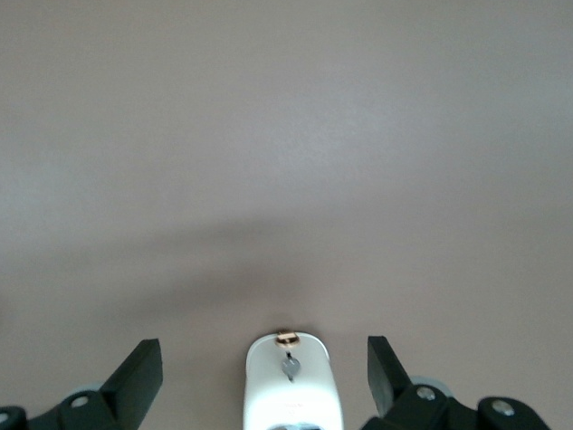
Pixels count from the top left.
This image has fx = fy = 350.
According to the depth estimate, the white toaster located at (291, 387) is 0.446 m from the camera.
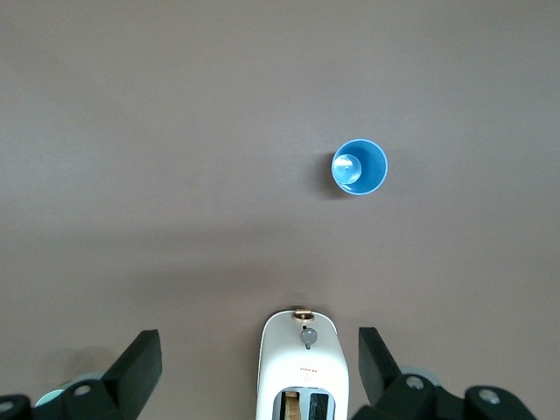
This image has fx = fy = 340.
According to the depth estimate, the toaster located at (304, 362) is 0.473 m from the camera.
